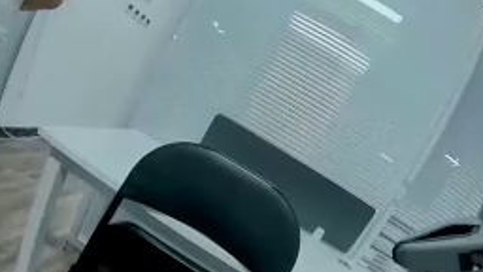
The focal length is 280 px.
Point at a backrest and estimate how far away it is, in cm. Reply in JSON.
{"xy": [199, 187], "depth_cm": 60.3}
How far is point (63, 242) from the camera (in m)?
1.346
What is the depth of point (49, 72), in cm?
181.9
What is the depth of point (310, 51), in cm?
106.4
